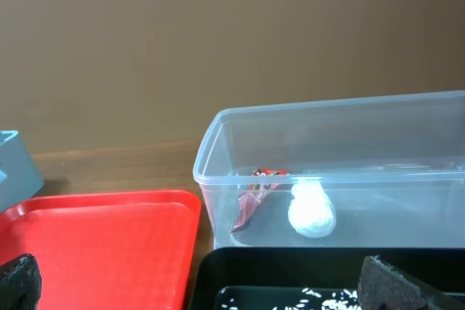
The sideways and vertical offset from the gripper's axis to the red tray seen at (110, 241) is 4.3 in left and 7.9 in down.
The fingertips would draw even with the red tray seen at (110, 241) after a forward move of 9.8 in.
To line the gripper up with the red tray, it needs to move 4.3 in left.
